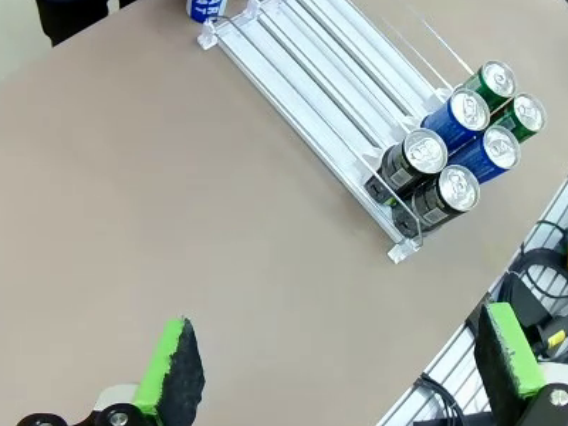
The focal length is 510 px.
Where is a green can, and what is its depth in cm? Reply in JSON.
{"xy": [493, 81], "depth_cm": 57.5}
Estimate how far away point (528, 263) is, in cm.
84.7
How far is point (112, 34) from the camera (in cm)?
61.2
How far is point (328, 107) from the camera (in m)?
0.66
